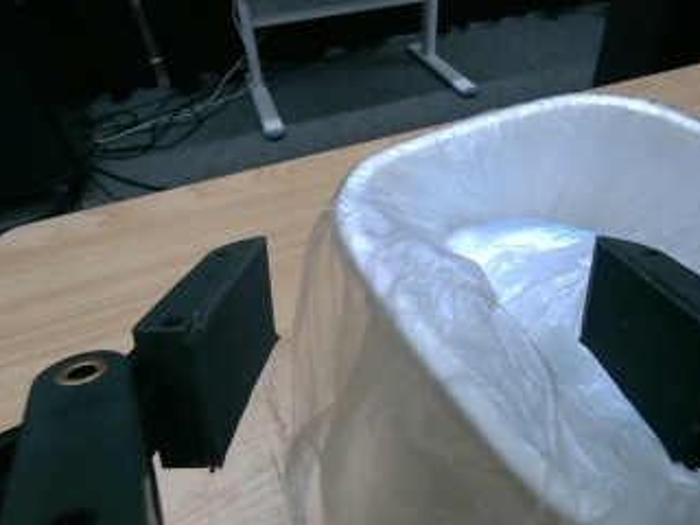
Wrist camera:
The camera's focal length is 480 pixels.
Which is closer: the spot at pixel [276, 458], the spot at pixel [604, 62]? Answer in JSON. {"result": "spot at pixel [276, 458]"}
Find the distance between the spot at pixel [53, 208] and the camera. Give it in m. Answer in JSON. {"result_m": 1.44}
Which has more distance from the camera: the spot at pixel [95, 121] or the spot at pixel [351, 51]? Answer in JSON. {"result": "spot at pixel [351, 51]"}
